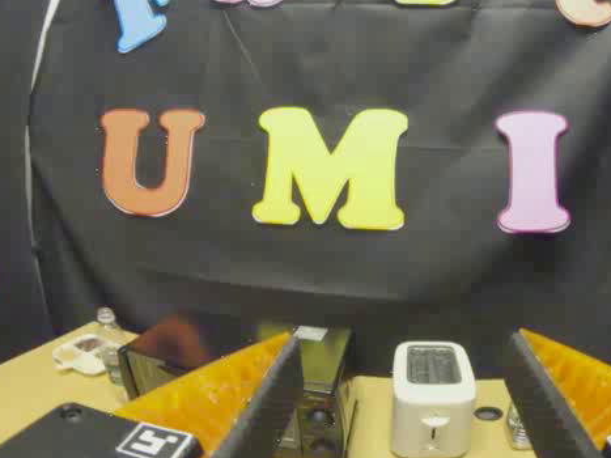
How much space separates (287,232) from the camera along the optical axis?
3.187ft

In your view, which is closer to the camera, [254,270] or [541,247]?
[541,247]

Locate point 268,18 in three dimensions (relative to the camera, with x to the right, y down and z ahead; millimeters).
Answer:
(-114, -574, 913)

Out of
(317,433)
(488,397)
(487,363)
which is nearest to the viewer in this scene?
(317,433)

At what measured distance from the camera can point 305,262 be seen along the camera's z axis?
96.4 cm

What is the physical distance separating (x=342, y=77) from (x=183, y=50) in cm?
43.6

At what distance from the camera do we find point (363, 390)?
0.807 metres

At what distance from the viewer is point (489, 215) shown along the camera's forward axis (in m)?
0.840

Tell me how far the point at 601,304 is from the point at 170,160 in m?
1.118

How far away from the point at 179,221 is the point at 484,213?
0.724 m

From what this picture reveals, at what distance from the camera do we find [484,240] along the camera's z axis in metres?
0.847

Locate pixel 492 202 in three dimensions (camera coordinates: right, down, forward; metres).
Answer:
(0.400, -0.060, 0.836)

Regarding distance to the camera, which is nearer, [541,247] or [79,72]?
[541,247]

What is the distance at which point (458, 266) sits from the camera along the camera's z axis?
0.869 metres

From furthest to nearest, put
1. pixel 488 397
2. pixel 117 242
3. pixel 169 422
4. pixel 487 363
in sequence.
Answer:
1. pixel 117 242
2. pixel 487 363
3. pixel 488 397
4. pixel 169 422

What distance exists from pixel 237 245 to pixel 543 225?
0.705 meters

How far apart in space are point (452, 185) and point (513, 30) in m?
0.442

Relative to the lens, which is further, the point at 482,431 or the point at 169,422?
the point at 482,431

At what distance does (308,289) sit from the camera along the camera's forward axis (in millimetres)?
964

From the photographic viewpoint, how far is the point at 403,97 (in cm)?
87.5

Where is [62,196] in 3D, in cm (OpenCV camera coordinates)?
(-70.8, -7.5, 105.8)

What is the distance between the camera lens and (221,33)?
0.947m

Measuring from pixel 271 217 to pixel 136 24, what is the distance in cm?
70.6
